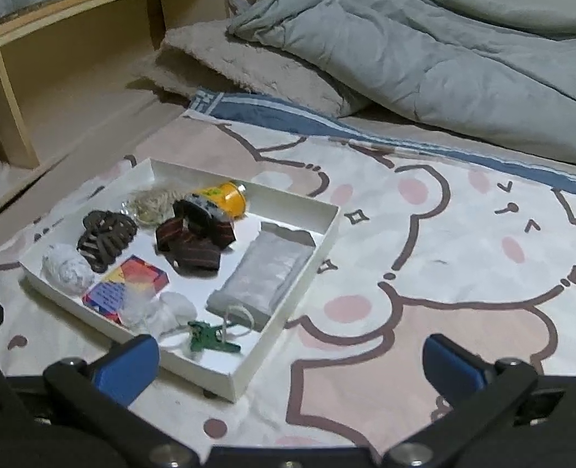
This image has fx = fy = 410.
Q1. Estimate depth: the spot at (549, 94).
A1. around 25.6 inches

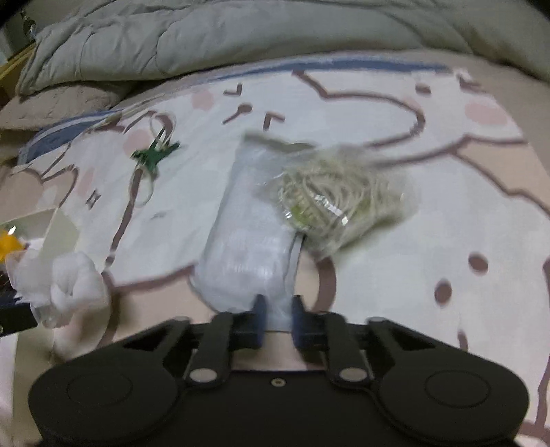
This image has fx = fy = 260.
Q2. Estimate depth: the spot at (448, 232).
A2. around 6.9 inches

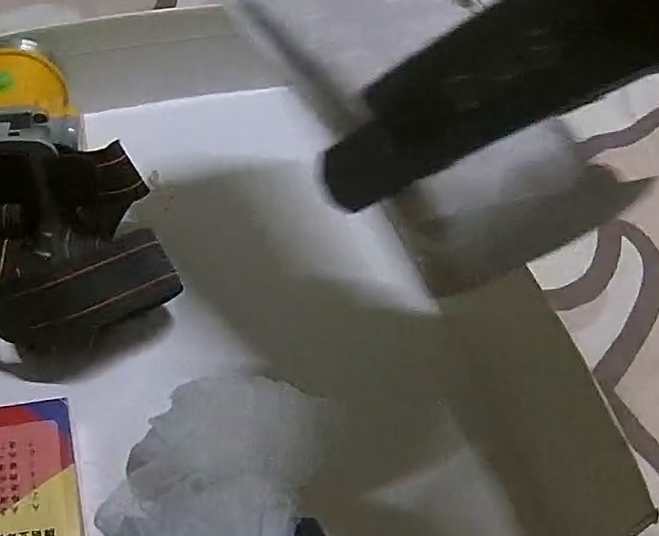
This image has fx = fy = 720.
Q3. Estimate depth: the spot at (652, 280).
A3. around 12.0 inches

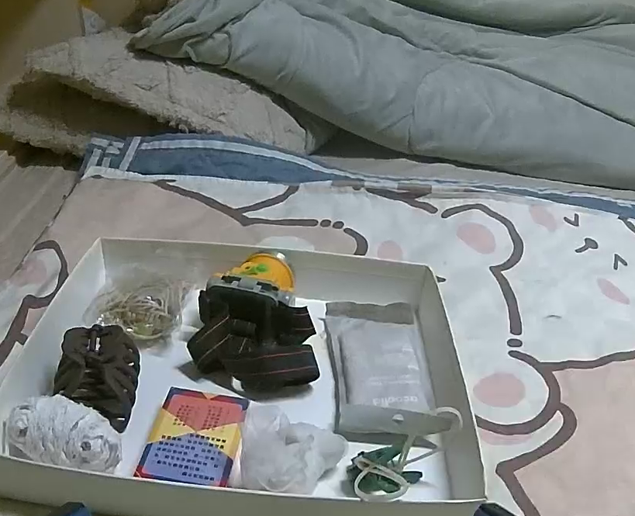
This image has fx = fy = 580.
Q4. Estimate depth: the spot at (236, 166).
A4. around 29.1 inches

